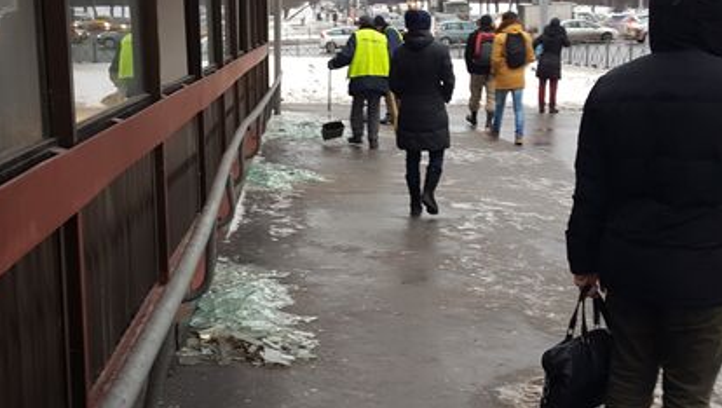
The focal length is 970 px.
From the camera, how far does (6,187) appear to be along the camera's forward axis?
2071 mm

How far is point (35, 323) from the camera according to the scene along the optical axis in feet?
8.41

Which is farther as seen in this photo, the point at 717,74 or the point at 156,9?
the point at 156,9

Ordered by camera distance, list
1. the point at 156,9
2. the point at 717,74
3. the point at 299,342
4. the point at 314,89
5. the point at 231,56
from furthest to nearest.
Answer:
1. the point at 314,89
2. the point at 231,56
3. the point at 299,342
4. the point at 156,9
5. the point at 717,74

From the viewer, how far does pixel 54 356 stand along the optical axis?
2.73 meters

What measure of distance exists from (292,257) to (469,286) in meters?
1.35

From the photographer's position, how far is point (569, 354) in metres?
3.38

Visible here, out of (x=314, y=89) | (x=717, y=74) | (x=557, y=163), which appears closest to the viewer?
(x=717, y=74)

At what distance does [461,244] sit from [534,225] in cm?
101

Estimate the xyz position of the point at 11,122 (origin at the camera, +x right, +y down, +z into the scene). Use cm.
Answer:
(-88, -20, 238)

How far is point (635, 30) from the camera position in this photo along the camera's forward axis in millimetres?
44942

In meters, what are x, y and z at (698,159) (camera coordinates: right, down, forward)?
(1.05, -0.14, 3.06)

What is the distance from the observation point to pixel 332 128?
13.2 m

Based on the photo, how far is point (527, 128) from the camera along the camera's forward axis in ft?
50.0

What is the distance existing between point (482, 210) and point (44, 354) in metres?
6.51

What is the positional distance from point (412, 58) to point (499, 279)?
2555mm

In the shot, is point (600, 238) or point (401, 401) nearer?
point (600, 238)

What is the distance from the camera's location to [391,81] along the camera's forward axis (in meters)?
8.49

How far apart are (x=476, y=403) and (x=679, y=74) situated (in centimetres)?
203

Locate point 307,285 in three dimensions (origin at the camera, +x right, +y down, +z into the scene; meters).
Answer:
(-0.35, 0.53, 6.31)

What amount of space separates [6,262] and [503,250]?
5664 millimetres

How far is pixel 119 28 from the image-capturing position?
3534 millimetres

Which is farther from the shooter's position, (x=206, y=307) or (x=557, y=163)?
(x=557, y=163)
